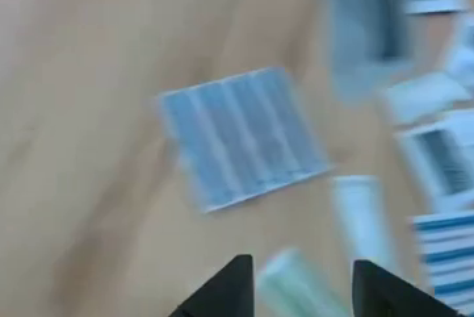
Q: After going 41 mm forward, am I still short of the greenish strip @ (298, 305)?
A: Yep
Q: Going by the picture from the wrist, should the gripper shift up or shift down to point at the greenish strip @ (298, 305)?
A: Down
